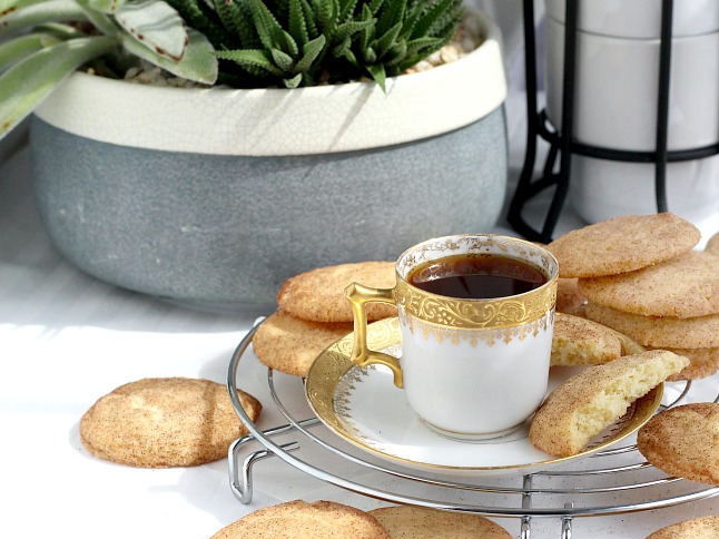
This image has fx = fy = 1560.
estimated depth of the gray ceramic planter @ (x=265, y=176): 66.6cm.
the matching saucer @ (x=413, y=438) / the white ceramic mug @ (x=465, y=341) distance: 4.6cm.
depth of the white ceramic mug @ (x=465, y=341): 56.1cm.
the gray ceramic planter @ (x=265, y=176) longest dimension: 20.5cm.
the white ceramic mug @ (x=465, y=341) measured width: 6.8cm.
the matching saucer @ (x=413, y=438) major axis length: 12.3cm.
